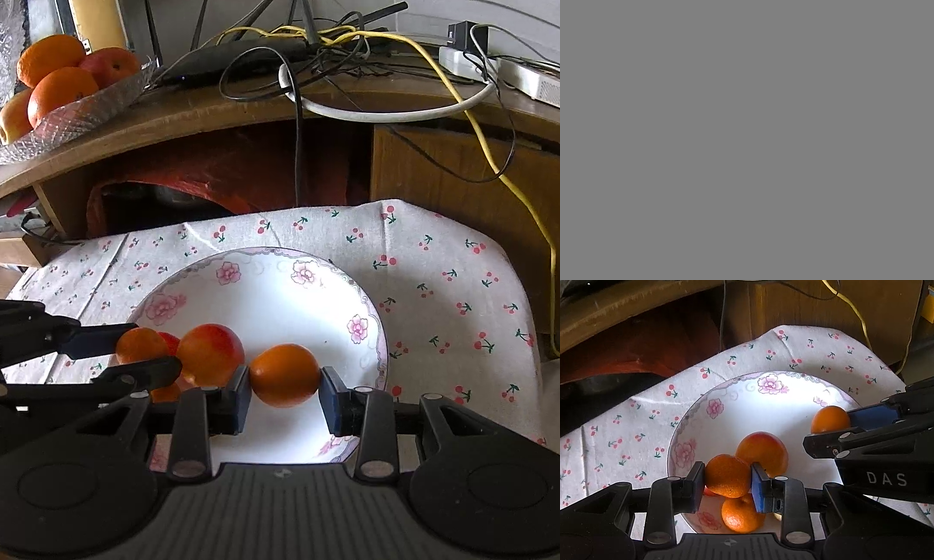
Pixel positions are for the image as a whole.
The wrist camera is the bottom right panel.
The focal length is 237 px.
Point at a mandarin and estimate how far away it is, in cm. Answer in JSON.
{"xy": [727, 475], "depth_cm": 13.4}
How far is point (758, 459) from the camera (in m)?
0.169
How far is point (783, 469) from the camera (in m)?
0.174
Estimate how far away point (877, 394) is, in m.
0.240
